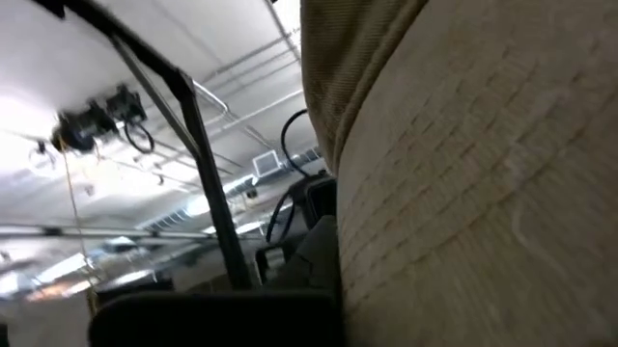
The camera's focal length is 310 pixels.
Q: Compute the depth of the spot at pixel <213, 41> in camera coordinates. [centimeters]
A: About 236.1 centimeters.
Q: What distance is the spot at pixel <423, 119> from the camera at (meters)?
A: About 0.067 meters.
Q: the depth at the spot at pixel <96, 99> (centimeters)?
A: About 244.6 centimeters.
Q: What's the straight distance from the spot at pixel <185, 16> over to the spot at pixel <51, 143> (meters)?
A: About 1.672 meters.
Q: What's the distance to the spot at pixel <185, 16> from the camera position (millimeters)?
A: About 2071 millimeters.
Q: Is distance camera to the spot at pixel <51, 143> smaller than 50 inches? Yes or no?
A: No.
